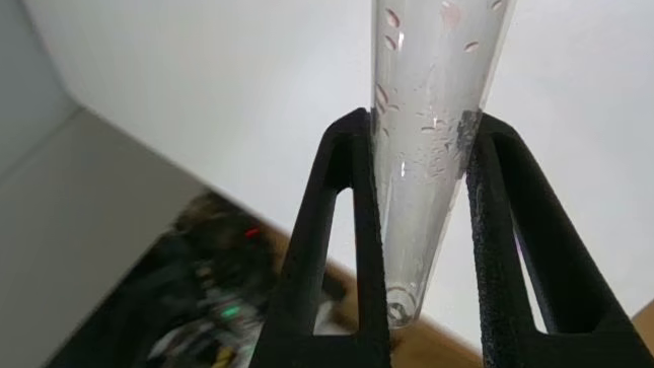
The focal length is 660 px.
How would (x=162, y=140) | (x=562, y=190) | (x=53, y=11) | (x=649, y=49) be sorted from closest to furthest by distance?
1. (x=649, y=49)
2. (x=562, y=190)
3. (x=53, y=11)
4. (x=162, y=140)

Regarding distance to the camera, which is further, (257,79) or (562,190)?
(257,79)

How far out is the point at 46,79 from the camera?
732mm

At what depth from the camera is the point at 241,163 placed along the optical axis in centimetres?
61.9

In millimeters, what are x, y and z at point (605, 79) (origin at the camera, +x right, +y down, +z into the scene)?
(134, -50, 304)

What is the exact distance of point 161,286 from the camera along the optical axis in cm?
277.3

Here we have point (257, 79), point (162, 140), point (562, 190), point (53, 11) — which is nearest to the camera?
point (562, 190)

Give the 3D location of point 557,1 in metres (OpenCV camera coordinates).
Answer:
(0.105, -0.083, 0.289)

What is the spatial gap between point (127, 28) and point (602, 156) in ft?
1.32

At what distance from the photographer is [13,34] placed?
66.6cm

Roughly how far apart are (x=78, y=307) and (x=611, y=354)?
3.319 feet

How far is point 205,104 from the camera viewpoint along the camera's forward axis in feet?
1.89

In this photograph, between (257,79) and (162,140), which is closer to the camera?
(257,79)

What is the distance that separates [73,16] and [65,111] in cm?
20.4

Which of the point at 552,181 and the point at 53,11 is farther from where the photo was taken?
the point at 53,11

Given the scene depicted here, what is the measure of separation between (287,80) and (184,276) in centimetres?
252.7

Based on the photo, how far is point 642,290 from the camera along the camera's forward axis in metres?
0.40

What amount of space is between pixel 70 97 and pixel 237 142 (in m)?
0.29

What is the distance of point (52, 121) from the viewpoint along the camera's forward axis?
0.77 m

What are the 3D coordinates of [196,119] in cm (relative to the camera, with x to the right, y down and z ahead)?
(-11.9, -6.0, 60.9)

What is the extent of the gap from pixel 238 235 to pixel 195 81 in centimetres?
261.5

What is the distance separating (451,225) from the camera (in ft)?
1.57

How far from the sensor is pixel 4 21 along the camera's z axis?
650 mm
